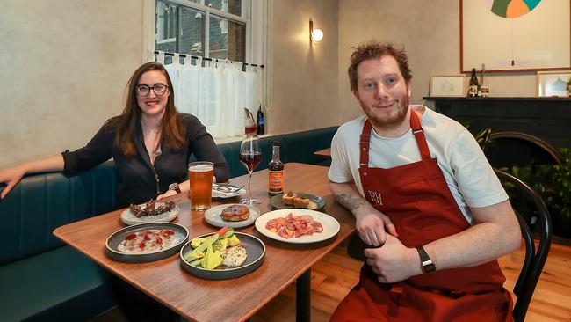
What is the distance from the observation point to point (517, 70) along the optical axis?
392 centimetres

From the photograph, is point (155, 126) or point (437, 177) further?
point (155, 126)

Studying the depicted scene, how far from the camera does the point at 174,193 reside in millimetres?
1662

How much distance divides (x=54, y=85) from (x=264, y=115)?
6.95 ft

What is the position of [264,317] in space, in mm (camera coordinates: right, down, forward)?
(-120, 907, 2057)

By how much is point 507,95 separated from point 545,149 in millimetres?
781

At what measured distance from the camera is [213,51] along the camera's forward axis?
345 centimetres

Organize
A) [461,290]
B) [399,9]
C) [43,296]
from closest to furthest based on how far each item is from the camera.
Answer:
[461,290]
[43,296]
[399,9]

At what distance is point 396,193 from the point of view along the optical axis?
3.95ft

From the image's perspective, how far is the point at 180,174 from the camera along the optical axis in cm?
197

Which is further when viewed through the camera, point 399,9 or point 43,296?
point 399,9

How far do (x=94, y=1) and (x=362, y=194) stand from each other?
2.14m

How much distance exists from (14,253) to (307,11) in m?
3.87

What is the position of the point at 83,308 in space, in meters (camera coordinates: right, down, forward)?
(-0.86, 0.63, 1.51)

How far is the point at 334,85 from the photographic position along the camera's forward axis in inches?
202

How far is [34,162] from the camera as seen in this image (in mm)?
1864

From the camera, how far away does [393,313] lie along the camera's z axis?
111 cm

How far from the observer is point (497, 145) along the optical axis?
398cm

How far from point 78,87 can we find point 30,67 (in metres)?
0.28

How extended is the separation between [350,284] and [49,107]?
2.23 meters

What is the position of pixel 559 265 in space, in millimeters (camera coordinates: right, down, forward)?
(2062, 785, 2666)

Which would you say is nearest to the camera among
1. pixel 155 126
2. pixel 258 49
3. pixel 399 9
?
pixel 155 126

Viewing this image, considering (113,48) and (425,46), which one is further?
(425,46)
